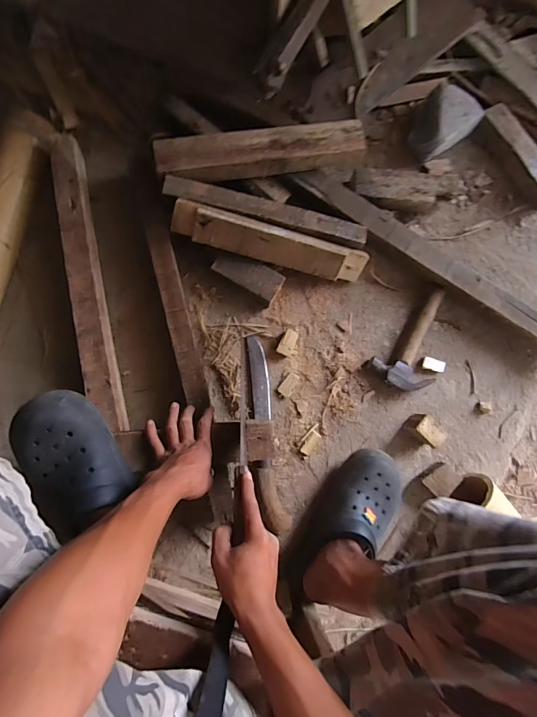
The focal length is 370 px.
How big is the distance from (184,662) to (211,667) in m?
0.080

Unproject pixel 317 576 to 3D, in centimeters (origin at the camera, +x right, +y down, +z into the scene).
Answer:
(7.7, 34.2, 58.4)

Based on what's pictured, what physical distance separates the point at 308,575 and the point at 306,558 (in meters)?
0.039

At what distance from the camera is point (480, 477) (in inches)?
26.31

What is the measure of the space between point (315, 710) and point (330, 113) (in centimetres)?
93.3

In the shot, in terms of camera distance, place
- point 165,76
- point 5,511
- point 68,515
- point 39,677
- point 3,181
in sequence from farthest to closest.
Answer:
point 165,76 > point 3,181 > point 68,515 > point 5,511 > point 39,677

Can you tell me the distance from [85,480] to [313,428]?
0.395 m

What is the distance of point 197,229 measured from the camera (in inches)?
25.43

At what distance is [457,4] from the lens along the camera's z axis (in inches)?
30.00

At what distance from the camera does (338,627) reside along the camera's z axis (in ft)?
2.182

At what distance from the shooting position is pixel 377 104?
2.573ft

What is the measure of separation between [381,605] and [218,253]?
60.2 centimetres

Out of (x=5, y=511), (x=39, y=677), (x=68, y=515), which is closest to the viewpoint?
(x=39, y=677)

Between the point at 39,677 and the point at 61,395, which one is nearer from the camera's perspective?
the point at 39,677

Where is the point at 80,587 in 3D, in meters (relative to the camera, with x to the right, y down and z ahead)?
(-0.126, 0.153, 0.249)

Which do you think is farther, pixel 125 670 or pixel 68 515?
pixel 68 515

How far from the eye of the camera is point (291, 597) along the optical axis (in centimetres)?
62.7

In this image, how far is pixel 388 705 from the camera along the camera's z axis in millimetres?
346

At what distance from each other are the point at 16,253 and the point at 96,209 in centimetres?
16.3

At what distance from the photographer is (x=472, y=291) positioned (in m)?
0.719

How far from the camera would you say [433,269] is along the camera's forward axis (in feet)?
2.363

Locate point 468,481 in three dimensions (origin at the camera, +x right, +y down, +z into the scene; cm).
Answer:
(36.2, 22.2, 67.2)

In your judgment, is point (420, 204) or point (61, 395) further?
point (420, 204)
